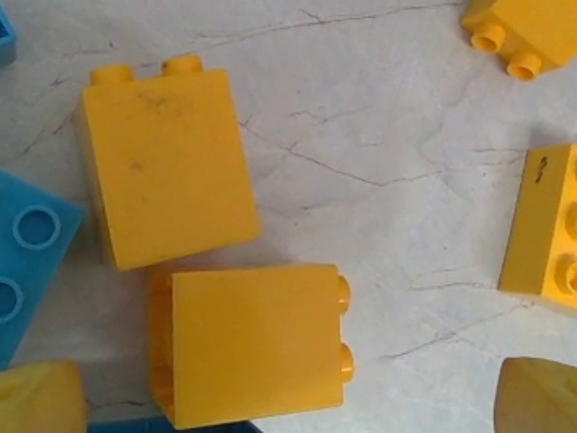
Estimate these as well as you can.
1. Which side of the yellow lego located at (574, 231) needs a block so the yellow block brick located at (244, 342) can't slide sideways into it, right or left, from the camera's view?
left
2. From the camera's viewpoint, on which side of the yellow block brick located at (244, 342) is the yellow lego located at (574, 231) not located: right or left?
left
